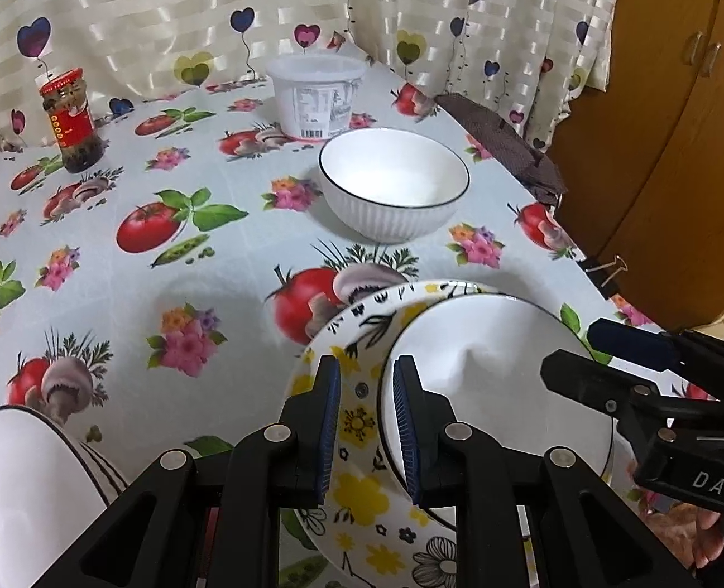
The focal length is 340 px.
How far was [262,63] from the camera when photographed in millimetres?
493

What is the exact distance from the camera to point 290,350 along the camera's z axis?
0.22 m

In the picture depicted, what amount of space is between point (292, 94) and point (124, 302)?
0.882 ft

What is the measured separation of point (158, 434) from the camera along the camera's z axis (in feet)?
0.56

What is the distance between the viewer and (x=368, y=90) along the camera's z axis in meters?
0.46

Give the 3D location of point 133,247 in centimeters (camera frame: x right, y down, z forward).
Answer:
(-20.3, -3.9, 25.3)

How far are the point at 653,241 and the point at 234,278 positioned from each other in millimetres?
984

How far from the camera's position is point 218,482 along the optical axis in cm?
6.8

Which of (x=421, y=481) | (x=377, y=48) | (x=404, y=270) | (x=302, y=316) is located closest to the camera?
(x=421, y=481)

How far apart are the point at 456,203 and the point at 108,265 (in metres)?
0.29

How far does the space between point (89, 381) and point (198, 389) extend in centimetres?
9.0

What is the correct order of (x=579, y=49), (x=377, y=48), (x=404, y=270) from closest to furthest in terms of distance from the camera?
(x=404, y=270), (x=377, y=48), (x=579, y=49)

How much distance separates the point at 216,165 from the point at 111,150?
0.653ft

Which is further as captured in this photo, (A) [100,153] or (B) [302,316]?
(A) [100,153]

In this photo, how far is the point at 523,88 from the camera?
2.283 ft

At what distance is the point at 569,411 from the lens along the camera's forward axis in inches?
5.36

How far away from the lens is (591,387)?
0.11m

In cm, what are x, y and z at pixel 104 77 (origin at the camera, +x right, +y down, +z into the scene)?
(-41.5, -34.0, 34.7)

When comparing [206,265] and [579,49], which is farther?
[579,49]

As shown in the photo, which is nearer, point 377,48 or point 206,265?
point 206,265

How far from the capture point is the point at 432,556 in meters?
0.13

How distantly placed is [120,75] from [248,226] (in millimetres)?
419

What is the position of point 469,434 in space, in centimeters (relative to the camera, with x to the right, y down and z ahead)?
(2.6, 3.5, 7.7)
